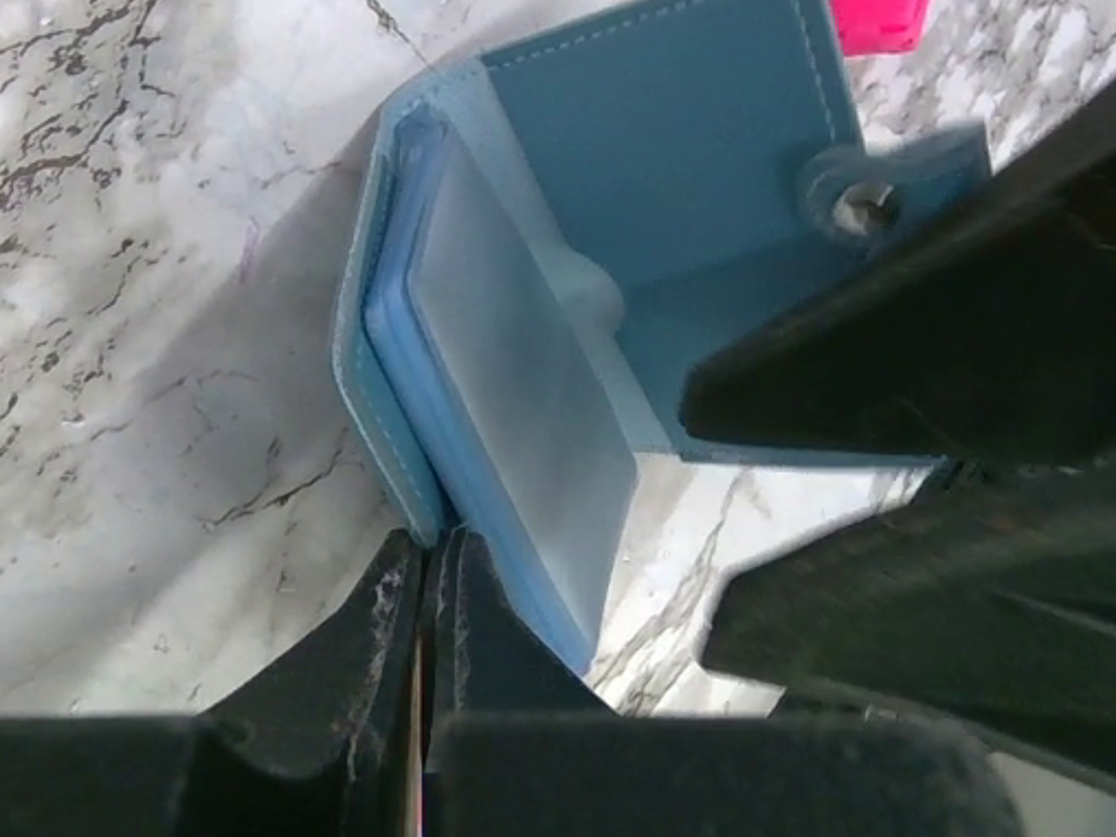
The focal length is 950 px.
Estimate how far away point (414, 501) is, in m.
0.14
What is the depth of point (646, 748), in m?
0.03
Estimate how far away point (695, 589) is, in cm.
27.2
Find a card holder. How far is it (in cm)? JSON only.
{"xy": [627, 187], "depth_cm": 17.2}
